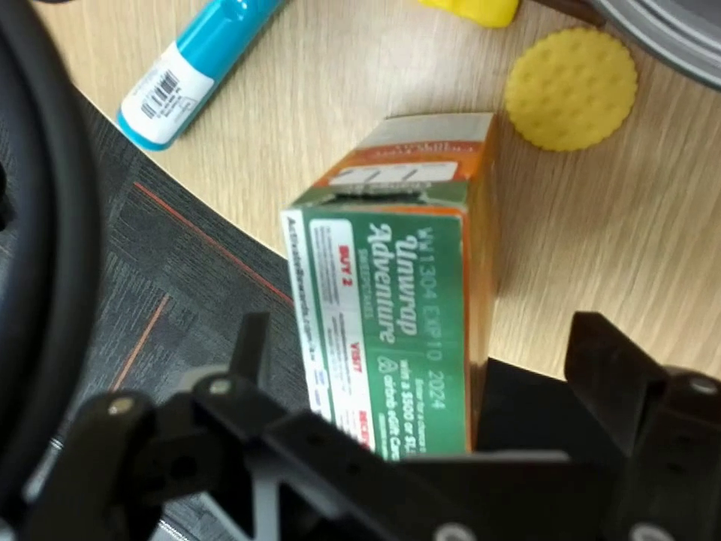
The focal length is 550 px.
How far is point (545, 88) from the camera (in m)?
0.222
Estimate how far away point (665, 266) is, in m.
0.240
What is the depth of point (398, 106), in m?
0.246
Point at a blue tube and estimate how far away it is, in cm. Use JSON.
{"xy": [189, 76], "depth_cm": 24.2}
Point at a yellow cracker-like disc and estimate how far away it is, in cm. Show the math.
Position in the image: (571, 88)
Opposite edges: (545, 37), (598, 143)
Apparent size = sqrt((598 - 545)^2 + (143 - 37)^2) = 119 px
Real size: about 4.7 cm
Distance = focal length * real size / apparent size = 550 * 4.7 / 119 = 21.7 cm
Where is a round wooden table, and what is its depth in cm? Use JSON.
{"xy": [655, 225], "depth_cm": 23.4}
